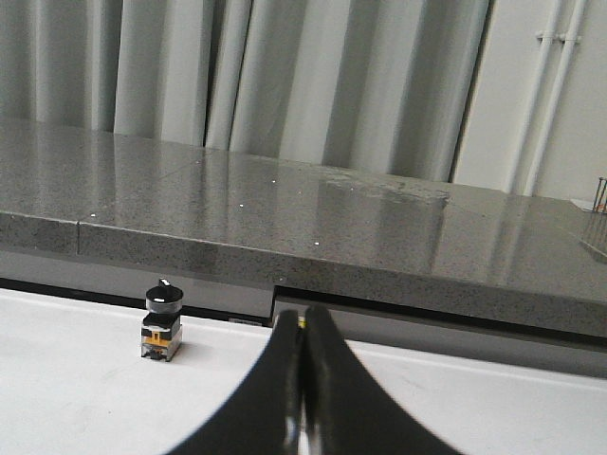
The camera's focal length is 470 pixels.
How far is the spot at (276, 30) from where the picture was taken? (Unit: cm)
107.1 cm.

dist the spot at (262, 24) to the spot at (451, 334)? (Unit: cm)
80.3 cm.

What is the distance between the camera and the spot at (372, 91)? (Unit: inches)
44.3 in.

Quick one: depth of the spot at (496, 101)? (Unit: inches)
42.1 in.

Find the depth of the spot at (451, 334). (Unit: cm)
53.2 cm.

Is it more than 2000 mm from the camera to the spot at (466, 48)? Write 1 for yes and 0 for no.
0

